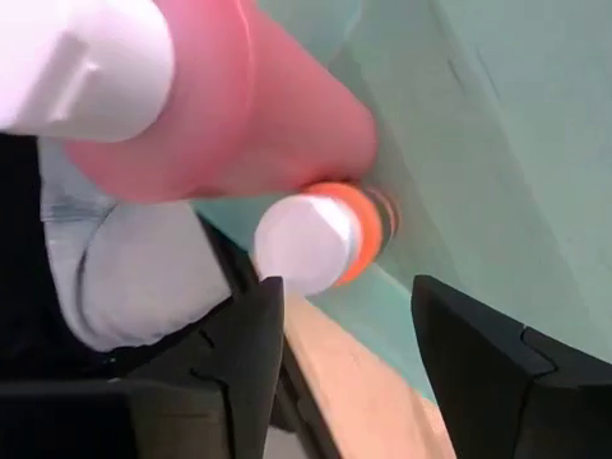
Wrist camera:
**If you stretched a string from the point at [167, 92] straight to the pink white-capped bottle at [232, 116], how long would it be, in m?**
About 0.012 m apart.

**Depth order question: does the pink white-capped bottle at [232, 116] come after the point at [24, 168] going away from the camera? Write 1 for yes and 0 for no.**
0

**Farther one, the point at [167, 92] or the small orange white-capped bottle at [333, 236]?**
It's the small orange white-capped bottle at [333, 236].

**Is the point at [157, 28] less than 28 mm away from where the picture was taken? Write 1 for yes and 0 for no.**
0

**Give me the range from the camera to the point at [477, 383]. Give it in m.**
It's roughly 0.073 m from the lens.

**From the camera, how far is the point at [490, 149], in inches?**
About 7.3 in from the camera.

